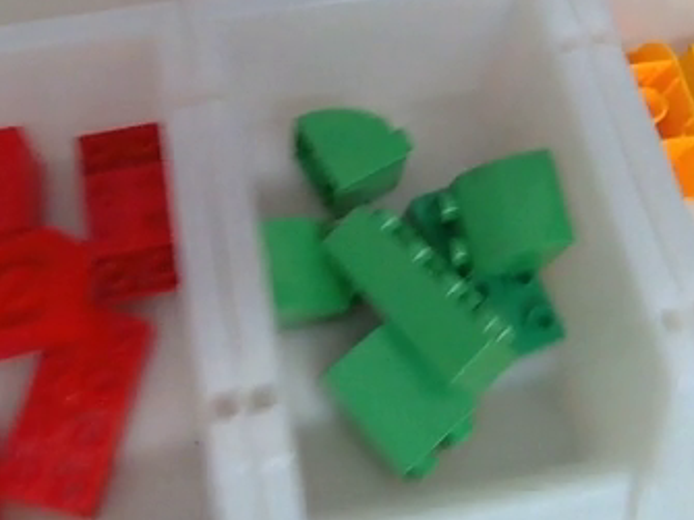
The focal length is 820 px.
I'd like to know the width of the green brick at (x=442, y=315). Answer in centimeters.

About 2.6 centimeters.

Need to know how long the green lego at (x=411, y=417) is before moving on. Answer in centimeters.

About 4.1 centimeters.

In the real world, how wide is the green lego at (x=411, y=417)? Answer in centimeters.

About 2.8 centimeters.

